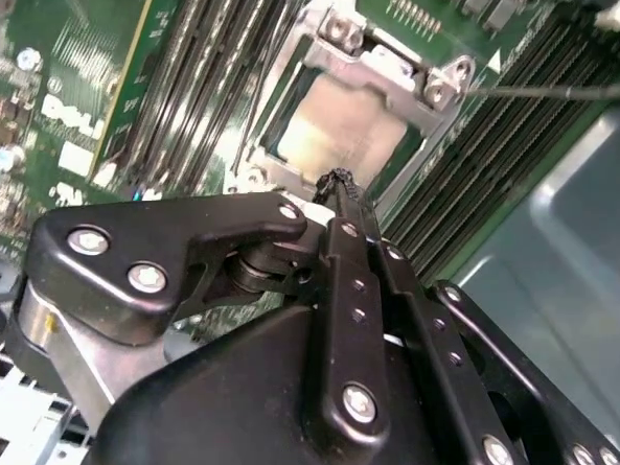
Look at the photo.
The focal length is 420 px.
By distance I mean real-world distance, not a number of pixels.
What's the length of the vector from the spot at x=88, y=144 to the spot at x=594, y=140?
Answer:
22 cm
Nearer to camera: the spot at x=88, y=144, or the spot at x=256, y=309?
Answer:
the spot at x=88, y=144
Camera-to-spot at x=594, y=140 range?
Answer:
18 cm
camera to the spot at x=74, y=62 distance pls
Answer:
16 cm
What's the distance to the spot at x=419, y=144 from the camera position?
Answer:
18 cm
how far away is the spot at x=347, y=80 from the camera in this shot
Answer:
16 cm
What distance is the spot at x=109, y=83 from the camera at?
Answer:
17 cm
